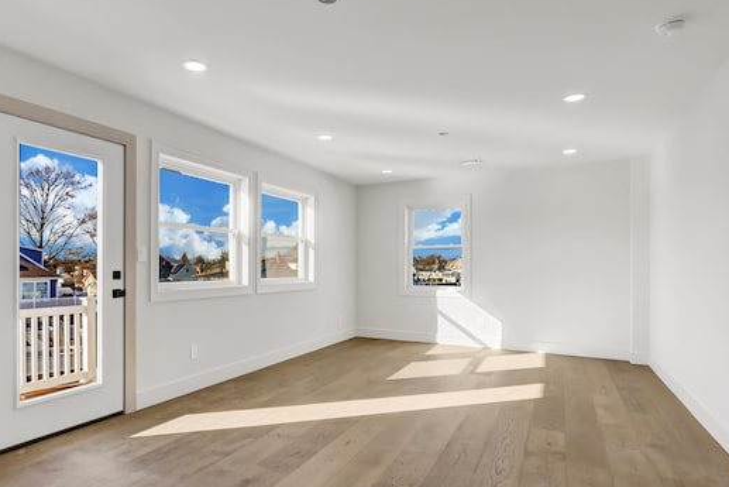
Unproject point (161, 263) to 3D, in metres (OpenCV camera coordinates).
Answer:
(-1.77, 0.17, 3.85)

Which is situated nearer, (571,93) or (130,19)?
(130,19)

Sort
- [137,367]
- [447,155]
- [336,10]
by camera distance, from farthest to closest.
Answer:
[447,155] → [137,367] → [336,10]

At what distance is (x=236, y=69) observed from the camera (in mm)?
2990

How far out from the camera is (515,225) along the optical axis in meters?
6.23

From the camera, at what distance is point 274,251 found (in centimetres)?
553

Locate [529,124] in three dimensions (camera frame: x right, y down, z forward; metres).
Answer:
(1.46, -1.05, 4.21)

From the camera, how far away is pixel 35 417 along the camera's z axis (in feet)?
9.01

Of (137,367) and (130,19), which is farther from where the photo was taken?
(137,367)

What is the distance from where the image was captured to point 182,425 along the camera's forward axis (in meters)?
3.14

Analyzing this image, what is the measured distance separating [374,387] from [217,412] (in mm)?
1498

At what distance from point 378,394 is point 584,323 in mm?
3158

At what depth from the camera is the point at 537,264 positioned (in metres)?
6.10

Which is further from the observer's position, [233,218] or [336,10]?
[233,218]

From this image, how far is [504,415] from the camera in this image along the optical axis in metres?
3.53

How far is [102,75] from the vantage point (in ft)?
10.1

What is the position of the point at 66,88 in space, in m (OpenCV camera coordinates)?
(-2.03, -1.05, 3.01)

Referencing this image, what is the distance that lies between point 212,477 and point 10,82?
264 cm

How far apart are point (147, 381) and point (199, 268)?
117 centimetres

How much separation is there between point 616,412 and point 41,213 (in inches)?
174

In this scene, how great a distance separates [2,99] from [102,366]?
186 centimetres

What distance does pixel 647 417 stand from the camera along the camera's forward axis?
3570mm

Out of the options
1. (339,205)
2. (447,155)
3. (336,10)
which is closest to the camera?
(336,10)
